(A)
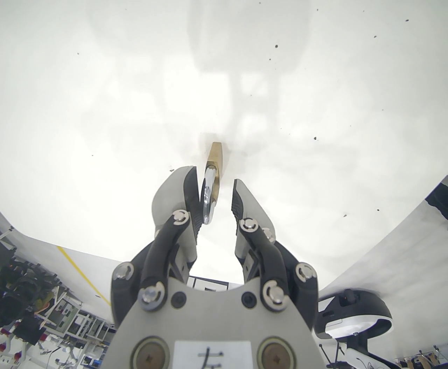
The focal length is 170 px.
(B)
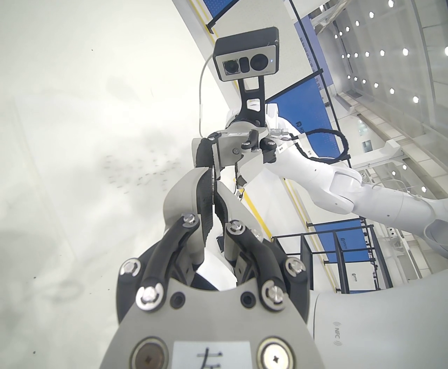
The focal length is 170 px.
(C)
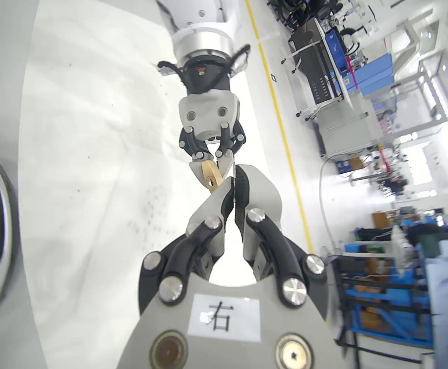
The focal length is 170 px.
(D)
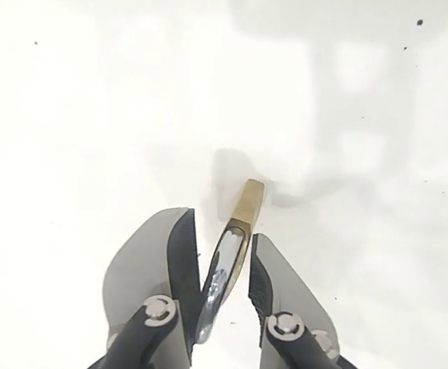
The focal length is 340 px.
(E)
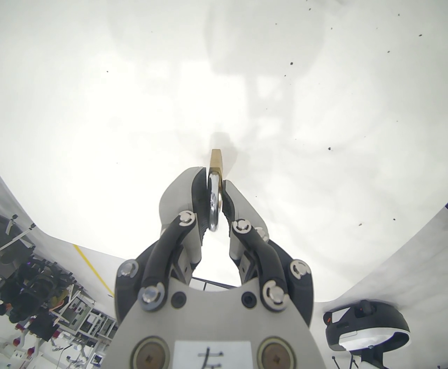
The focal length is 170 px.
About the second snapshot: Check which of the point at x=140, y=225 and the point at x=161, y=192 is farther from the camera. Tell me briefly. The point at x=161, y=192 is farther.
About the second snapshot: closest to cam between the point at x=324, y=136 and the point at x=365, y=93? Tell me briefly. Closer: the point at x=324, y=136
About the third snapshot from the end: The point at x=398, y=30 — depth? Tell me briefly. Roughly 460.8 cm.
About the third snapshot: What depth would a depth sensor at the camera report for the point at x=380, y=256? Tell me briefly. The depth is 222.9 cm.
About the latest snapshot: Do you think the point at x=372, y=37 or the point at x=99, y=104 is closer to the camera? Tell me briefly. Closer: the point at x=372, y=37
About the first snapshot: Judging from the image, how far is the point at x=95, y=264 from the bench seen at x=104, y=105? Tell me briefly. Roughly 320.8 cm.
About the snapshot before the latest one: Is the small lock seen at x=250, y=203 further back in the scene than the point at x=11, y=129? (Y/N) N
